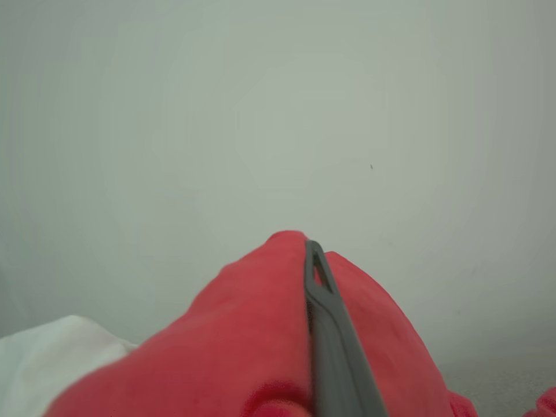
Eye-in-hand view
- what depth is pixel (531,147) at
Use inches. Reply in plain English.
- Pixel (531,147) has a depth from the camera of 17.7 inches.
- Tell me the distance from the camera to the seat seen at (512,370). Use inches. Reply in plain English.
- The camera's distance to the seat seen at (512,370) comes out to 12.0 inches.
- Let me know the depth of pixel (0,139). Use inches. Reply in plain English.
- Pixel (0,139) is at a depth of 29.8 inches.
